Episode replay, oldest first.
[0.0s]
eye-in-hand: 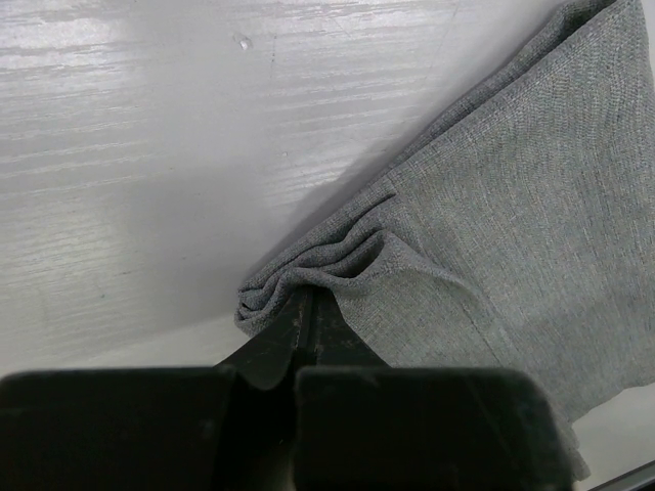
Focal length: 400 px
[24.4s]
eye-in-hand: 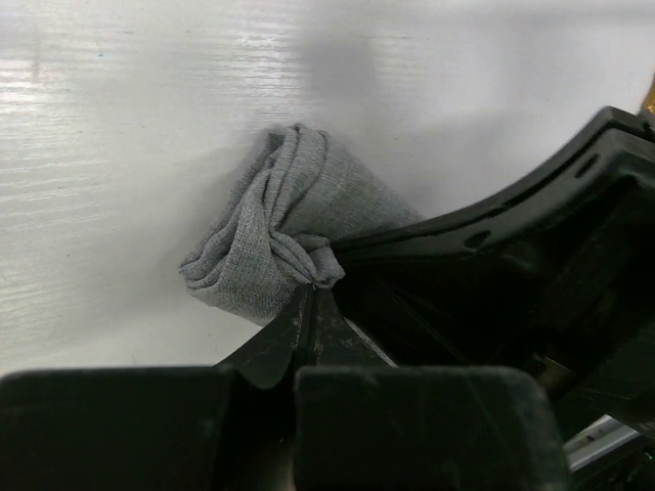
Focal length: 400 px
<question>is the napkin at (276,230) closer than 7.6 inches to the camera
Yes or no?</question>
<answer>Yes</answer>
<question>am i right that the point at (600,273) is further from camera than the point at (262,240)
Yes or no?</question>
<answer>No</answer>
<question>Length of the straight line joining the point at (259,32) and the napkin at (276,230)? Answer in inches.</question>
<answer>2.8 inches</answer>
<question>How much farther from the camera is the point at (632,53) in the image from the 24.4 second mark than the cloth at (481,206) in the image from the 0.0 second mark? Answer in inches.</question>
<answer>2.5 inches</answer>
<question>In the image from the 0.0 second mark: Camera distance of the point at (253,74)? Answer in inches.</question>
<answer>4.5 inches</answer>
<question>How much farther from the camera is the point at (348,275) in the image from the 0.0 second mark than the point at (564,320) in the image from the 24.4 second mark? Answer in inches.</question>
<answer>1.8 inches</answer>
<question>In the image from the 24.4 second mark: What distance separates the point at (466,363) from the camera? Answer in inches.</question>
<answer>5.3 inches</answer>
